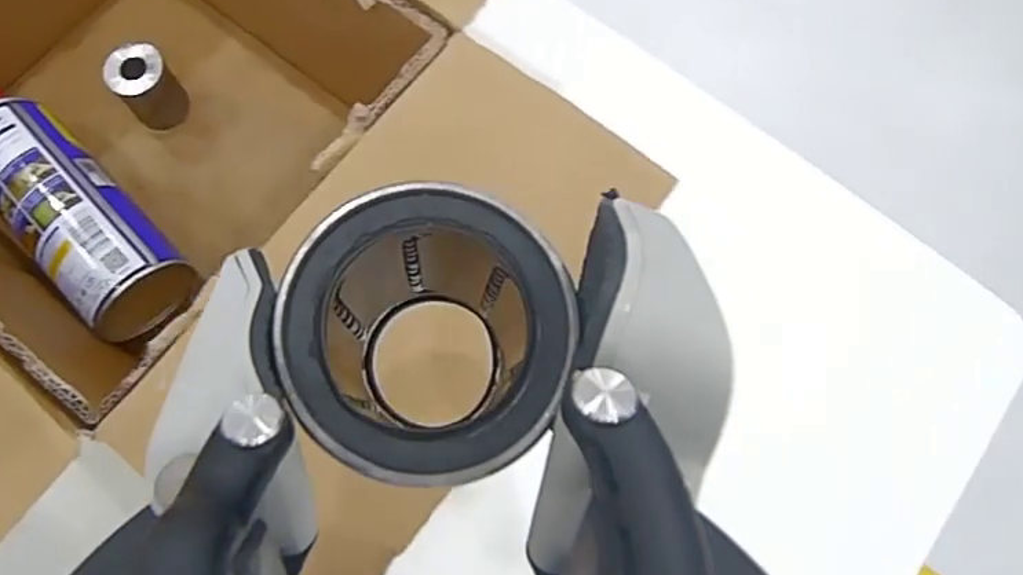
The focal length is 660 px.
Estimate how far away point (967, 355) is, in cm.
41.1
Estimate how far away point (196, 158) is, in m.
0.454
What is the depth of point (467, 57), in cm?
30.0
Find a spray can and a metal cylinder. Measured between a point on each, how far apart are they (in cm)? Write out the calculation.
Spray can: pixel (61, 215), depth: about 37.2 cm
Metal cylinder: pixel (143, 88), depth: about 41.4 cm
Difference in the image plane: about 8.7 cm
Depth difference = 41.4 - 37.2 = 4.2 cm
Distance = sqrt(difference in the image plane^2 + depth difference^2) = sqrt(8.7^2 + 4.2^2) = 9.7 cm
